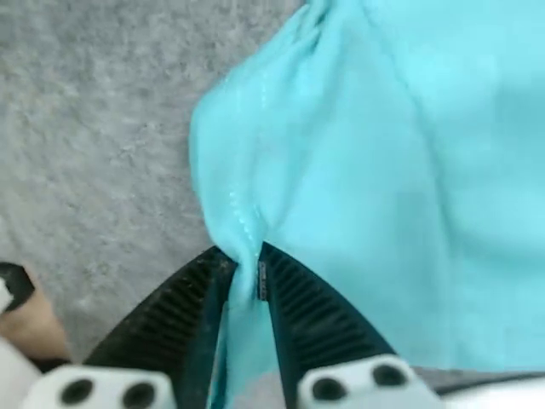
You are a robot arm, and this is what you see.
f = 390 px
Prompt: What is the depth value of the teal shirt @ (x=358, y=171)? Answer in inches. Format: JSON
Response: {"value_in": 4.7}

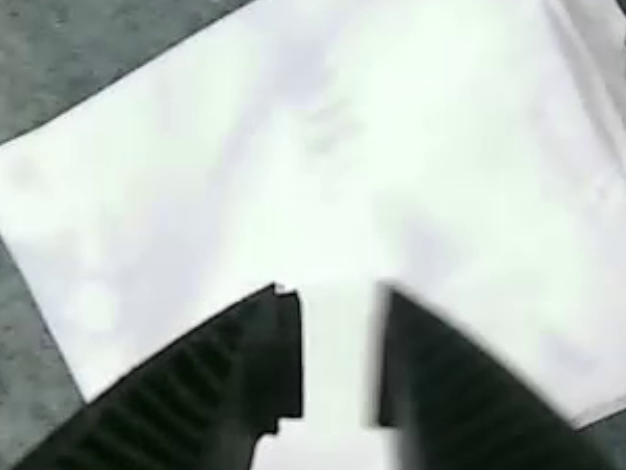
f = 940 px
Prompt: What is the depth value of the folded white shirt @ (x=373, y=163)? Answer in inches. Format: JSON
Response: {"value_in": 9.7}

